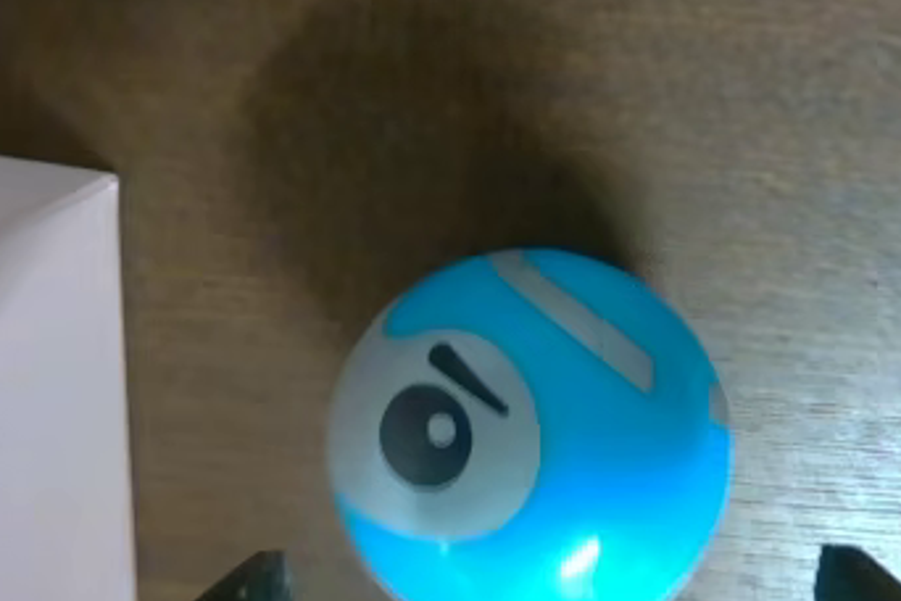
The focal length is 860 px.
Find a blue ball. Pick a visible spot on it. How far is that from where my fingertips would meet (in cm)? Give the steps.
Where the fingertips would meet: pixel (530, 598), depth ≈ 9.5 cm
Blue ball: pixel (530, 446), depth ≈ 10.2 cm
Ahead = object depth − fingertip depth = 10.2 − 9.5 = 0.7 cm
Right of the fingertips ≈ 0.0 cm
Down from the fingertips ≈ -1.6 cm
Distance = √(ahead² + right² + down²) = √(0.7² + 0.0² + (-1.6)²) = 1.7 cm
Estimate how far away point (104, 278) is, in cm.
15.3
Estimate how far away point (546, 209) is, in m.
0.148
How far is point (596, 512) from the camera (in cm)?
10.3
